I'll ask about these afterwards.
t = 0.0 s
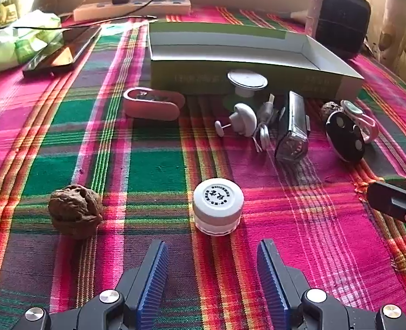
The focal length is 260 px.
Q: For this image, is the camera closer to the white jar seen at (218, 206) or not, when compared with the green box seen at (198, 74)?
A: yes
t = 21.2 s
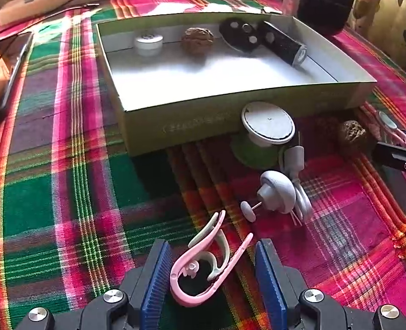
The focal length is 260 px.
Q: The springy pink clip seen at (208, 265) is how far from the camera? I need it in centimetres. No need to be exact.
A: 13 cm
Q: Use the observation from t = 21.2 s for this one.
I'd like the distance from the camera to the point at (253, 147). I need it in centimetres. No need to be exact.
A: 16 cm
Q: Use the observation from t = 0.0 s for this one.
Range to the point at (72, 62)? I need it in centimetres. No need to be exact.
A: 26 cm
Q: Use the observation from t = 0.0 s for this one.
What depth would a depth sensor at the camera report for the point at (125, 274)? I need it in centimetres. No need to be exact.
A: 9 cm
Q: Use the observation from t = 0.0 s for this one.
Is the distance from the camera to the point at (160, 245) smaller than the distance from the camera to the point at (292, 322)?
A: no
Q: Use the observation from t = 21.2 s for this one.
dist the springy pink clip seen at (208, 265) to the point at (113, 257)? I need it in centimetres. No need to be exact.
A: 5 cm
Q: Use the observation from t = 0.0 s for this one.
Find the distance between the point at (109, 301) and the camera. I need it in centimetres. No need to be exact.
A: 7 cm
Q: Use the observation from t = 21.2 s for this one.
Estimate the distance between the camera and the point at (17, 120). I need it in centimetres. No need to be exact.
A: 17 cm
